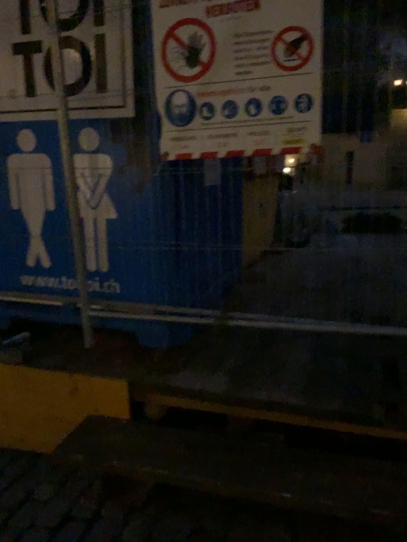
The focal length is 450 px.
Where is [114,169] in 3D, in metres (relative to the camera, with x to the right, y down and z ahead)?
(-0.37, -0.41, 1.93)

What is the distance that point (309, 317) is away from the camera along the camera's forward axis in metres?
2.80

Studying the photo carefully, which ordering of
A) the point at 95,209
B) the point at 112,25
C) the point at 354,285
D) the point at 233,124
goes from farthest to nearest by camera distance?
the point at 354,285 → the point at 95,209 → the point at 112,25 → the point at 233,124

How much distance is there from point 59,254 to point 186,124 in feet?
2.87

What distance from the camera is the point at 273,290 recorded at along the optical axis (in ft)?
10.2

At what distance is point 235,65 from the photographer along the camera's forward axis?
1.59m

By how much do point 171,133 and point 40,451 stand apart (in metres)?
1.63

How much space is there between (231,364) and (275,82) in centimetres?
121

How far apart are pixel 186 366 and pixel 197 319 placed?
11.1 inches

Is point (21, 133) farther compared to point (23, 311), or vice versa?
point (23, 311)

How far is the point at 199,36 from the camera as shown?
1.60 metres

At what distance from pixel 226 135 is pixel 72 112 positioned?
0.73 metres

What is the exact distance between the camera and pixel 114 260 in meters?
2.03

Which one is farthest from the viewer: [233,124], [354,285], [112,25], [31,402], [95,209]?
[354,285]

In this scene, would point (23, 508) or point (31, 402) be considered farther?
point (31, 402)

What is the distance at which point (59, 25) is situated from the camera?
1.86 meters

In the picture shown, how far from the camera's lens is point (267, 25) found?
1.53m

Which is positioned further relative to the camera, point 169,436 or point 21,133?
point 21,133

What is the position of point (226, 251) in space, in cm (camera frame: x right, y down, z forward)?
(15, -8, 287)

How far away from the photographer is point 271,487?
1.53 m

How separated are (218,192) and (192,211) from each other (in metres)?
0.56

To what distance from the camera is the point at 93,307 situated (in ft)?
6.75

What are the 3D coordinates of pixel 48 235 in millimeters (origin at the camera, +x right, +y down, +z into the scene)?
(-716, -140, 2111)
